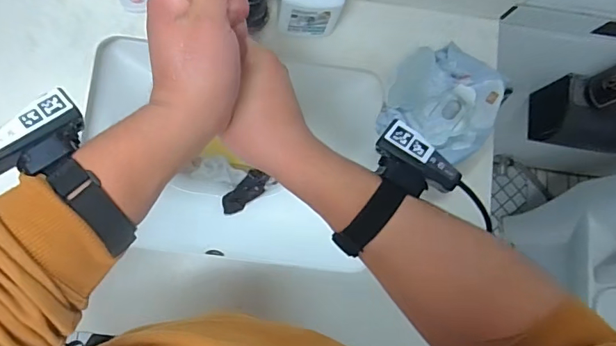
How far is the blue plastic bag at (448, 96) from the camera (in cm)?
67.9
